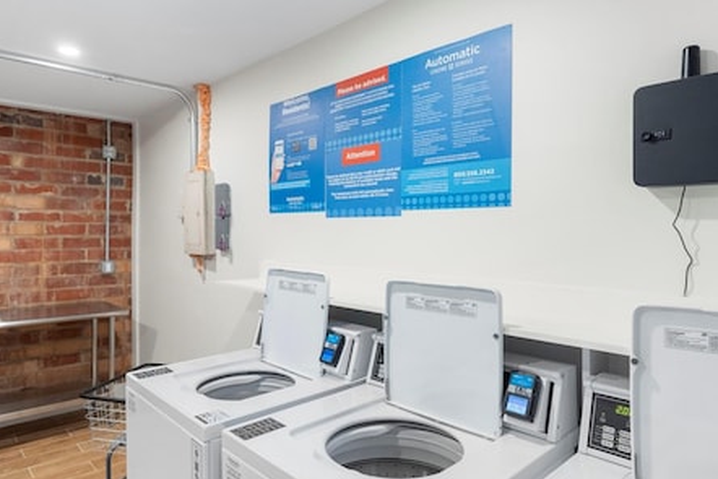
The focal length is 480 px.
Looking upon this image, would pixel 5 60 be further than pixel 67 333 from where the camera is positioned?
No

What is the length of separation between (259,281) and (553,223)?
139cm

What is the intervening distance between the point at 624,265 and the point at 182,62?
2.30m

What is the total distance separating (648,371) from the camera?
1078 mm

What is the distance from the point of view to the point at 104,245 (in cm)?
367

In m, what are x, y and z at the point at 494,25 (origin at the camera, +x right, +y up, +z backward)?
(0.43, 0.69, -1.58)

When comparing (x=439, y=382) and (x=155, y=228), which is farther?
(x=155, y=228)

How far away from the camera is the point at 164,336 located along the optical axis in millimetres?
3384

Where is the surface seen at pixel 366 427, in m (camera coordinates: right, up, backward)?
(0.02, -0.54, -1.38)

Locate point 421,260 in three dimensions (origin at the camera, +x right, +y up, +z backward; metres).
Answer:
(0.22, -0.08, -1.78)

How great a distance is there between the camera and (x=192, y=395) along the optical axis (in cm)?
151

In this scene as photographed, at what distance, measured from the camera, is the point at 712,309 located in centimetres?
101

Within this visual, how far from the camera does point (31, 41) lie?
2215 mm

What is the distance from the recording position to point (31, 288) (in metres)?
3.35

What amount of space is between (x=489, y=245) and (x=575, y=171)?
0.34m

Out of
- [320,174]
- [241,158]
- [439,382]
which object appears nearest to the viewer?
[439,382]

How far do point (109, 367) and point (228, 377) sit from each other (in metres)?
2.33

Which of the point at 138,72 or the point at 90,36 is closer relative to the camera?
the point at 90,36

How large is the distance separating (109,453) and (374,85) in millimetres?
1947

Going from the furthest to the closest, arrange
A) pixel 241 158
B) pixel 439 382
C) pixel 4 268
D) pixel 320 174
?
pixel 4 268 → pixel 241 158 → pixel 320 174 → pixel 439 382

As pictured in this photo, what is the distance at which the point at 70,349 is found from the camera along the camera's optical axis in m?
3.53

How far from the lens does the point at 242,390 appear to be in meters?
1.87

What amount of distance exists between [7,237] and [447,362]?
10.8 feet
